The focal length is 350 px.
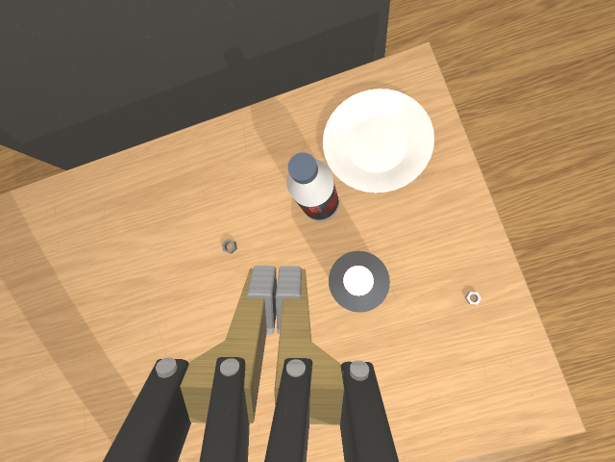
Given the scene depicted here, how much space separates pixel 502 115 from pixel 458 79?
20.7 centimetres

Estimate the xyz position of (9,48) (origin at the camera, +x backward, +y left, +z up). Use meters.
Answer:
(-0.561, 0.482, 0.294)

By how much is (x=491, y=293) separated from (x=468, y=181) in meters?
0.16

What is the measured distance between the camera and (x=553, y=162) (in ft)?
3.91

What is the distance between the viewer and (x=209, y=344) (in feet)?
1.68

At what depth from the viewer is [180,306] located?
0.53 m

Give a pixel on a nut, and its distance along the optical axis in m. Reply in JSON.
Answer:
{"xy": [477, 297], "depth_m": 0.460}

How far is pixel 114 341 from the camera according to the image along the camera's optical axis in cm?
53.4

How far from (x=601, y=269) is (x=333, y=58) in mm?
1077

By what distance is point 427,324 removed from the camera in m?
0.47

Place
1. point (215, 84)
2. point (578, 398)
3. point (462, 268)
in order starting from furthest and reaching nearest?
point (578, 398) → point (215, 84) → point (462, 268)

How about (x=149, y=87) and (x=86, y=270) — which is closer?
(x=86, y=270)

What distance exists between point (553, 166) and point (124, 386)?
138.1 centimetres

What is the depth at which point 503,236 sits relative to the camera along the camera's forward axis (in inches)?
18.55

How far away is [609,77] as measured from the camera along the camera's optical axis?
3.959 feet

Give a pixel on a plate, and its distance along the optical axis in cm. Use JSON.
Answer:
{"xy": [378, 141], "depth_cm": 51.5}

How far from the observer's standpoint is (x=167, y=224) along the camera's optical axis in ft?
1.81

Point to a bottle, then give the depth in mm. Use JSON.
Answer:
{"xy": [358, 281], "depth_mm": 349}

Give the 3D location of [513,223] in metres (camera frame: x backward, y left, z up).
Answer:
(-1.181, -0.702, 0.025)

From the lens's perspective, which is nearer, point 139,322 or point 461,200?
point 461,200
